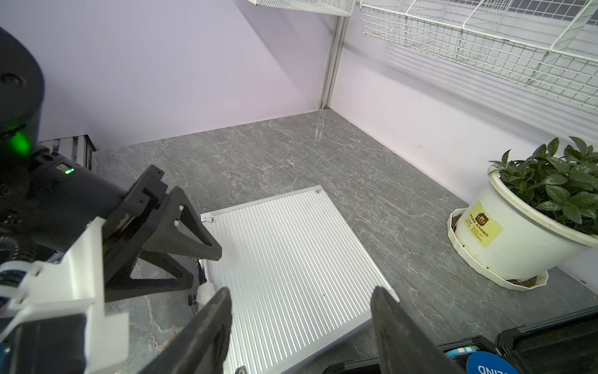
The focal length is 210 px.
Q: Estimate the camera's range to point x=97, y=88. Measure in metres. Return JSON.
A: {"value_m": 0.446}
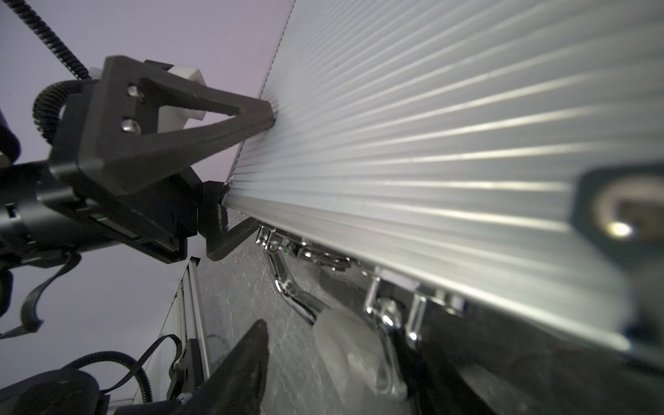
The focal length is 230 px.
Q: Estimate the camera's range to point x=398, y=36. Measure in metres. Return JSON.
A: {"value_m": 0.074}
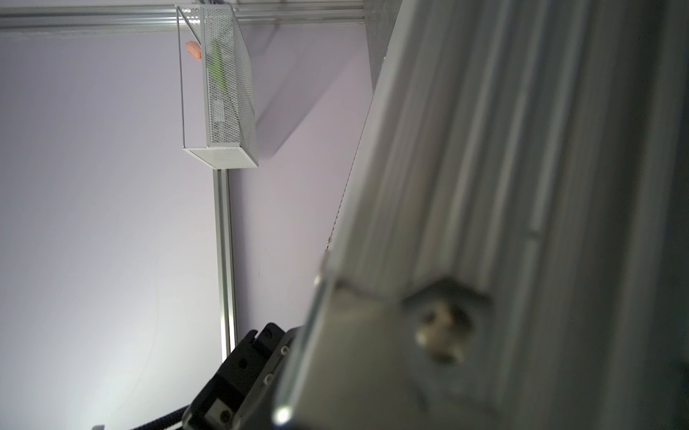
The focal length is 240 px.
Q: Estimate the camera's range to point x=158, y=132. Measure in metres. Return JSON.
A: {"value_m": 0.589}
